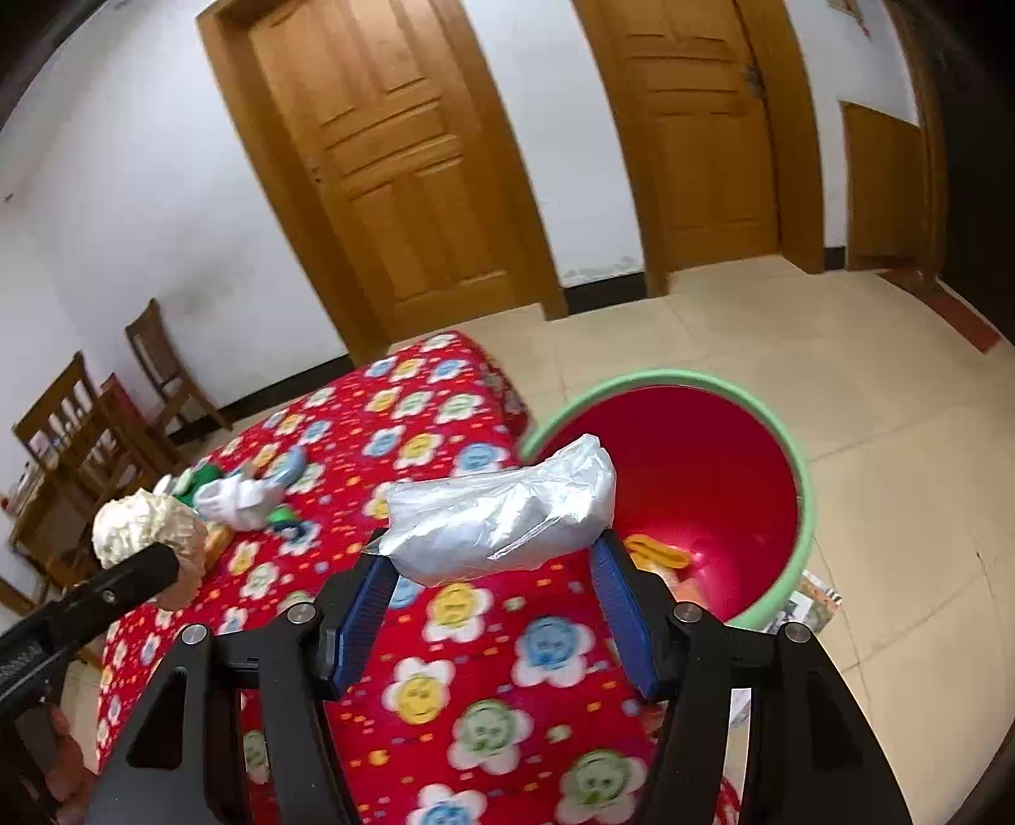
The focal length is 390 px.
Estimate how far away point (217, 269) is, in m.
1.349
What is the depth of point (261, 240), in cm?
129.0
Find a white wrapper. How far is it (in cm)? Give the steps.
Pixel: (509, 520)
Opposite edges: (365, 551), (614, 488)
Size in the image = √((614 - 365)² + (551 - 488)²) = 257 px
True size ≈ 7.4 cm
Distance from the camera = focal length × true size / size in the image = 390 × 7.4 / 257 = 11.2 cm
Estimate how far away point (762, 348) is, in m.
1.084
